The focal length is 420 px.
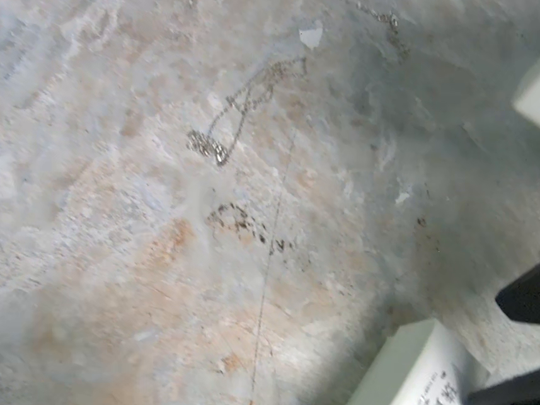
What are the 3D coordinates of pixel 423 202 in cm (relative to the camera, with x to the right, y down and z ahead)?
(8.5, 0.2, 27.1)

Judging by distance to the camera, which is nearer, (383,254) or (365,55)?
(383,254)

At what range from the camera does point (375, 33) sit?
0.317 metres

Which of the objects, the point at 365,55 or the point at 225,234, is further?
the point at 365,55

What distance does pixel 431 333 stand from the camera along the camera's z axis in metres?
0.202

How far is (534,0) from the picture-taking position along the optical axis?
40.6cm

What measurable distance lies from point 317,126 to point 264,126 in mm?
33

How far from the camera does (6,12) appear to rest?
0.702ft

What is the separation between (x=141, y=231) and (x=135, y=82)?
0.081m

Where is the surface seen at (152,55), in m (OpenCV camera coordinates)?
(-0.068, -0.076, 0.239)

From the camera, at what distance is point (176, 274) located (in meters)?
0.192

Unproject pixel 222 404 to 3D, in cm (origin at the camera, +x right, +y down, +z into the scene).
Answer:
(-2.1, 8.2, 17.6)

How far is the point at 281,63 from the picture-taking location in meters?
0.273

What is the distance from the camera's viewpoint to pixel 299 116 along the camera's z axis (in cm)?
26.1

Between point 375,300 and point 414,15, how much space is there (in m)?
0.207

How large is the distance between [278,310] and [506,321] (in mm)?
134

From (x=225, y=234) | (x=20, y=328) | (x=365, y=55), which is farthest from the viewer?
(x=365, y=55)

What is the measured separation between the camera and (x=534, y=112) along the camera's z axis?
0.147 meters

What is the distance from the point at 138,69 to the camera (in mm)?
231

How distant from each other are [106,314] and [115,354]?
0.056 feet

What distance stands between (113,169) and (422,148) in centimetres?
18.8

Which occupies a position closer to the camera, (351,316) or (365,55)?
(351,316)

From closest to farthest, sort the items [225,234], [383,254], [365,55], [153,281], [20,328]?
[20,328]
[153,281]
[225,234]
[383,254]
[365,55]
